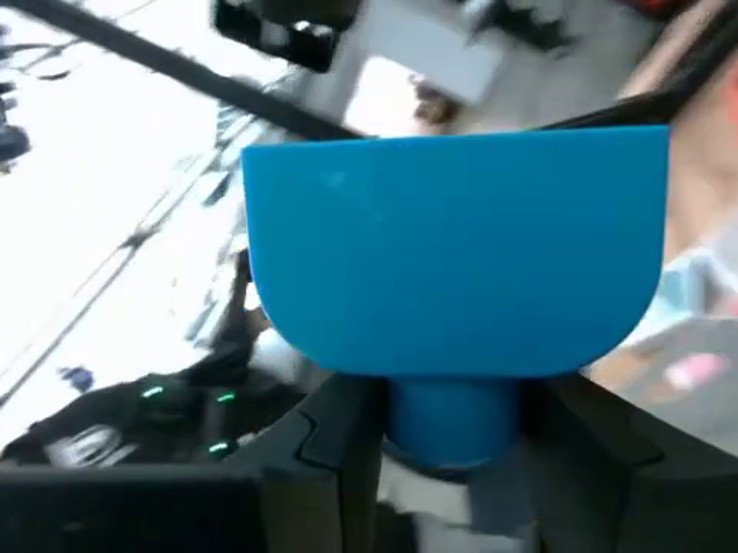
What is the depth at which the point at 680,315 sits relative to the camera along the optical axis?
39.3cm

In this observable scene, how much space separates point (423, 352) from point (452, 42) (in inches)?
203.85

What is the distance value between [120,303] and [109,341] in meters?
0.262

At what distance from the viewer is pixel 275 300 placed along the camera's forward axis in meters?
0.076

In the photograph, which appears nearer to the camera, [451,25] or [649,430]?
[649,430]

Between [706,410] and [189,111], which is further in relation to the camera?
[189,111]

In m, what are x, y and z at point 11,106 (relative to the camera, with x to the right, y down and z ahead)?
(-1.786, -0.850, 2.572)

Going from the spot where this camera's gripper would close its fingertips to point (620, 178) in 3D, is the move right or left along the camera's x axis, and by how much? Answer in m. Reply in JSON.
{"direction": "right", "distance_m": 0.017}

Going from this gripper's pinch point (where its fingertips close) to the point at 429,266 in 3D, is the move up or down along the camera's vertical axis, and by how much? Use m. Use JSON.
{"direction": "up", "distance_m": 0.021}

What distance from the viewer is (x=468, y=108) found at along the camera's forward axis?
15.825ft

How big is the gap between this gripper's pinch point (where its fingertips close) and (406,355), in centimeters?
3.6

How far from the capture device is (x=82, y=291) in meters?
2.827

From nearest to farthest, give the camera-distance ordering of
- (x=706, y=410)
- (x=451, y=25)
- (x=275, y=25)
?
(x=275, y=25) < (x=706, y=410) < (x=451, y=25)

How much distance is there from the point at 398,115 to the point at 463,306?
5296 millimetres

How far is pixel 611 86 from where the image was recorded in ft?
9.544

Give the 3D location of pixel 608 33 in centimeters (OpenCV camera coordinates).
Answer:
(156.4, -159.4, 315.7)

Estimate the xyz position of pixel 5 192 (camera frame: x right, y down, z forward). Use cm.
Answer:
(-191.3, -44.1, 270.5)

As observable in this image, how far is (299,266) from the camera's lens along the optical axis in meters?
0.074

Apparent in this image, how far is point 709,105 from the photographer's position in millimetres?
499

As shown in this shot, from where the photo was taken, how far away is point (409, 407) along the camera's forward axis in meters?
0.084

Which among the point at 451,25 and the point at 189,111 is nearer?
the point at 189,111

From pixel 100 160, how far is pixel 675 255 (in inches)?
131.88

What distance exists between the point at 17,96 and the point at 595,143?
326.4cm

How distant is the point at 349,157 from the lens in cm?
7.0

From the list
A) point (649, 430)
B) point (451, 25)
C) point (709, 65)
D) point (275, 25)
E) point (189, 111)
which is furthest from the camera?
point (451, 25)

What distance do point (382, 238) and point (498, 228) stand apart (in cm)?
1.7

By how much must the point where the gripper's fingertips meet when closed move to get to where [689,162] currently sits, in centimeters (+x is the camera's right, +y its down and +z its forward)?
(31.5, -13.8, 38.6)
